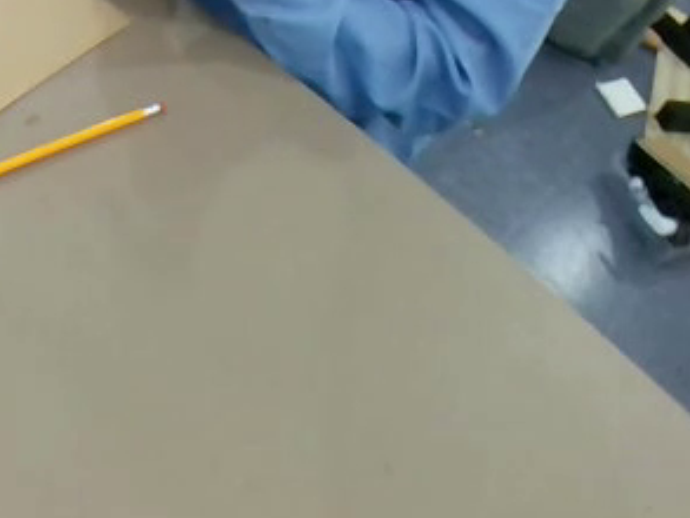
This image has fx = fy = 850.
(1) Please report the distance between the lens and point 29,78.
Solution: roughly 61.6 cm
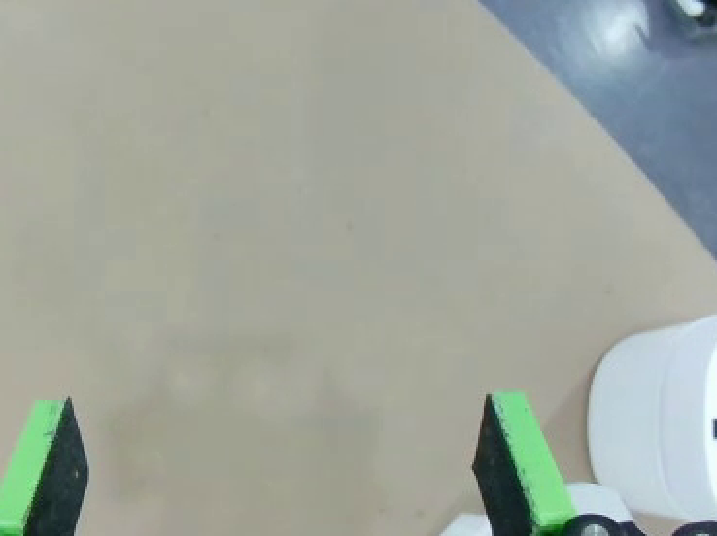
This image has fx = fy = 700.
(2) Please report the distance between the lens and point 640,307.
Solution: roughly 50.8 cm
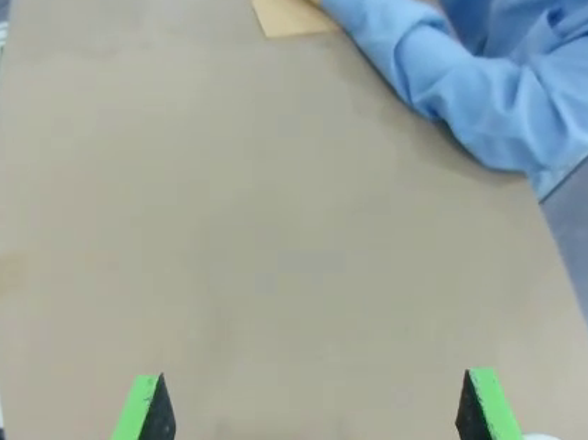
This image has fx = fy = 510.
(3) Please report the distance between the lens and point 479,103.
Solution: roughly 50.9 cm
